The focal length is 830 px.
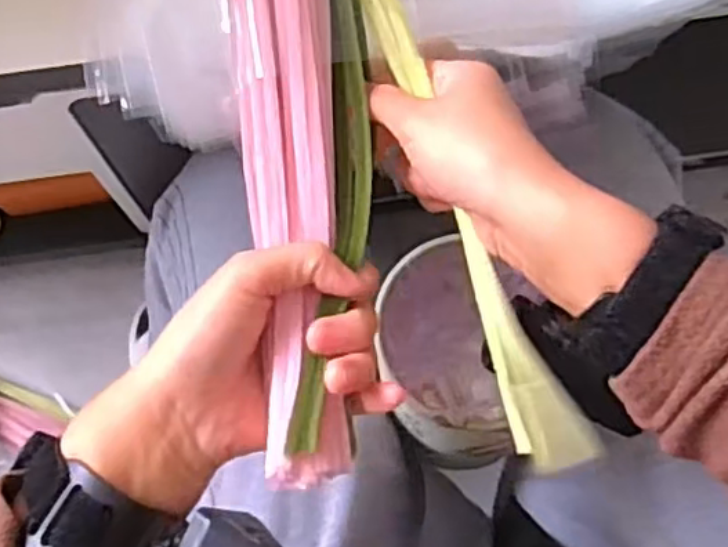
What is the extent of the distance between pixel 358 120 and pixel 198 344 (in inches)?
4.97

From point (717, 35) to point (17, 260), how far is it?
2.533 feet

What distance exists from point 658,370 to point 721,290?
3.6 cm

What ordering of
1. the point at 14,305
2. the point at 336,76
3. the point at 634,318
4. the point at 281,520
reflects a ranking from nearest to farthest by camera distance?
the point at 634,318 → the point at 336,76 → the point at 281,520 → the point at 14,305

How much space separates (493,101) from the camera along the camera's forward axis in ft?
1.149

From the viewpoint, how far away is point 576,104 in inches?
17.08

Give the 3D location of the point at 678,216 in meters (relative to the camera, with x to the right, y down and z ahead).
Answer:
(0.114, -0.022, 0.316)

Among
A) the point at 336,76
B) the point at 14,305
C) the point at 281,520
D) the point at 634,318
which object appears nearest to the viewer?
the point at 634,318

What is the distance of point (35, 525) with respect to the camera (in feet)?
0.995

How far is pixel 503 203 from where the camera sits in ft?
1.079

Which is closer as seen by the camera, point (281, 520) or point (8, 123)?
point (281, 520)

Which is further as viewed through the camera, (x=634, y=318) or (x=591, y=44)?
(x=591, y=44)

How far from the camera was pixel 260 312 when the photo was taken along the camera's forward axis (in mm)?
330

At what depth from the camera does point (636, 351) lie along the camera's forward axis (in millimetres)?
319

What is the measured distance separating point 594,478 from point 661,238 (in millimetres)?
219

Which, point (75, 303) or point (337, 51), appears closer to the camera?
point (337, 51)

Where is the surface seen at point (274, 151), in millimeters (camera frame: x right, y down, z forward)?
(-39, -53, 355)

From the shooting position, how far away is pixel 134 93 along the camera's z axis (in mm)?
388

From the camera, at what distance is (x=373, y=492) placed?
0.490 meters

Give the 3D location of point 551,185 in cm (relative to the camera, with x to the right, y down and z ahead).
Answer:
(7.1, -3.4, 32.2)

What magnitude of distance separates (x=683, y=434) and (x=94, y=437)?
21.8 cm

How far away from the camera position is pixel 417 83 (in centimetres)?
38.2

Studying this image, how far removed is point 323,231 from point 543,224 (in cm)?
8.9
